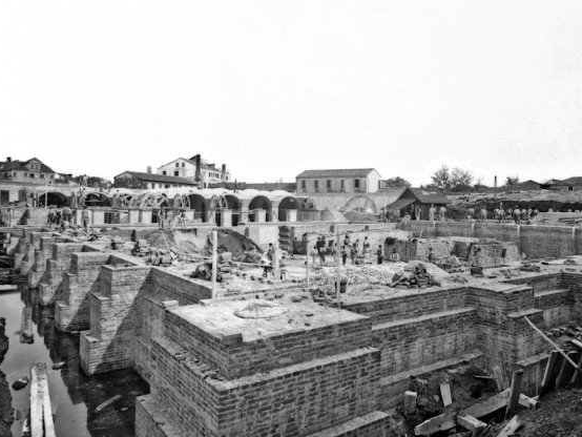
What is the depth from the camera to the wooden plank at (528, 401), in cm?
652.7
